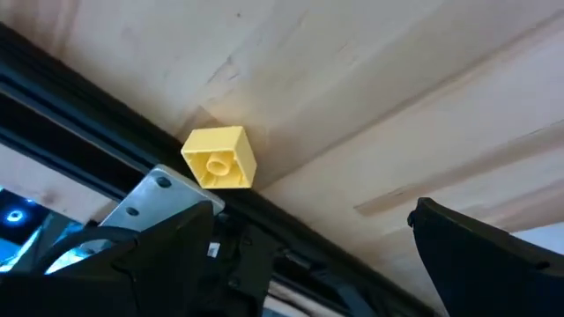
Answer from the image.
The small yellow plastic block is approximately 3.9 cm in width.
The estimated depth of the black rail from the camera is 21.4 cm.
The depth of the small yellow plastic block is 15.8 cm.
